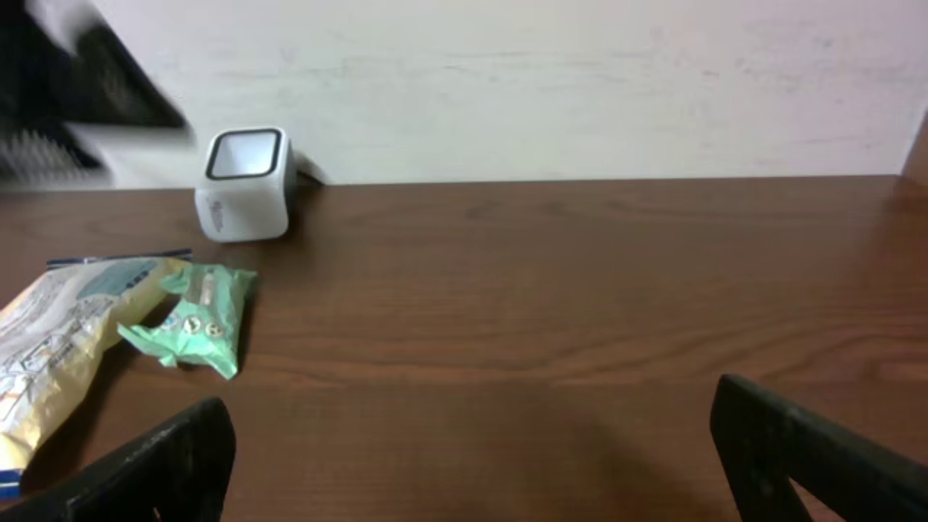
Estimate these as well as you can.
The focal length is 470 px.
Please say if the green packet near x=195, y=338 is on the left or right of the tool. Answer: left
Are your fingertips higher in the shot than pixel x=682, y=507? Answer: yes
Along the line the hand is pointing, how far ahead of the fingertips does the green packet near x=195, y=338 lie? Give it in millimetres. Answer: approximately 200 mm
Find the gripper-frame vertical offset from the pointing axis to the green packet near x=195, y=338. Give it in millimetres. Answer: 114 mm down
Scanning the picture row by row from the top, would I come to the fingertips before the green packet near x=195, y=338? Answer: no
